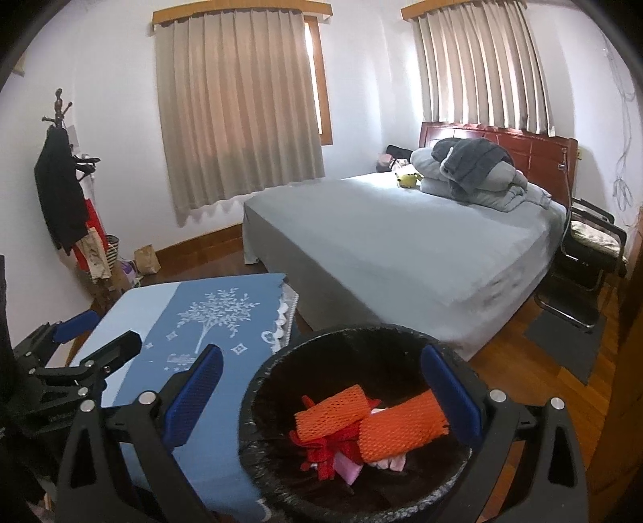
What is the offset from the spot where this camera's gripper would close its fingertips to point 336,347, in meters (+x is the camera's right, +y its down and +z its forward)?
(0.023, 0.091, 0.286)

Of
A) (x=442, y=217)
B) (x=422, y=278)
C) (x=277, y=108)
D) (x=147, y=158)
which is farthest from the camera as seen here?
(x=277, y=108)

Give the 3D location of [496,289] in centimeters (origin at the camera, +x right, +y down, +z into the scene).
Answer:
(57.7, 5.0, 67.4)

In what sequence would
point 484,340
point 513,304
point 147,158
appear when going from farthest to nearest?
1. point 147,158
2. point 513,304
3. point 484,340

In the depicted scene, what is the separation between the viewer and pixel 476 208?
1138 millimetres

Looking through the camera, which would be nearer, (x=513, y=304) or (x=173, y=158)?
(x=513, y=304)

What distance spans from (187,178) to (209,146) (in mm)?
344

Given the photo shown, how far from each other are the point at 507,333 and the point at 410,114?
2724mm

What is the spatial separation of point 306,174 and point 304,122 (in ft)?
1.841

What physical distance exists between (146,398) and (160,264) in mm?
2522

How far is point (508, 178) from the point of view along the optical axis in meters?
1.017

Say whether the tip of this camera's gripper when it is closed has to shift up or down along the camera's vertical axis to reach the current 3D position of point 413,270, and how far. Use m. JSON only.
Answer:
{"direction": "up", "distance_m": 0.046}

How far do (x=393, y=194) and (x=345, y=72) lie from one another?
1.944m

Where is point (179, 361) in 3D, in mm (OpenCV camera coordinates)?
(-277, 169, 399)

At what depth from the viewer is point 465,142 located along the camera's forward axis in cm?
109.3

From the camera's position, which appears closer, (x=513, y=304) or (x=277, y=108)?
(x=513, y=304)

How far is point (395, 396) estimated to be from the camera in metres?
0.402

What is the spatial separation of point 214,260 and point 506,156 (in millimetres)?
2410

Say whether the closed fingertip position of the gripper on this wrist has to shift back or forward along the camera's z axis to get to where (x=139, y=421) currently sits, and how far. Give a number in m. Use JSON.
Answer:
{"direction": "back", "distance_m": 0.073}

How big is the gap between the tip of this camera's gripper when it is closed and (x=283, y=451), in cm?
27.1

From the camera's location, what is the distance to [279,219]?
1.261 metres

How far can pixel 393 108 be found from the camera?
2.597m

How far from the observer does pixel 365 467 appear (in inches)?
12.05

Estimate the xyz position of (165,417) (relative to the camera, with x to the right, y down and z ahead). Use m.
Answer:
(-0.057, 0.052, 0.065)

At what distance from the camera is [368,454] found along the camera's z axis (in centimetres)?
28.6

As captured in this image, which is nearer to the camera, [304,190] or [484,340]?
[484,340]

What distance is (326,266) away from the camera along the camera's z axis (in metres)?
0.809
